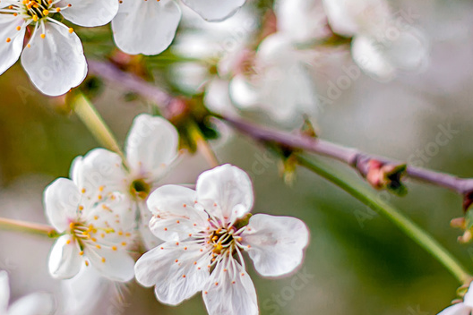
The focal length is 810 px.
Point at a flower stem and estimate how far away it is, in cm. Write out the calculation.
Pixel: (394, 219)
Opposite edges: (297, 155), (471, 278)
Span in pixels = √((471 - 297)² + (278 - 155)²) = 213 px
Physical span ≈ 3.0 cm
Depth = focal length · physical span / span in pixels = 810 · 3.0 / 213 = 11.4 cm
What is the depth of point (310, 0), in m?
0.16
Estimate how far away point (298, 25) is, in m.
0.16
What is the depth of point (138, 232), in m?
0.12
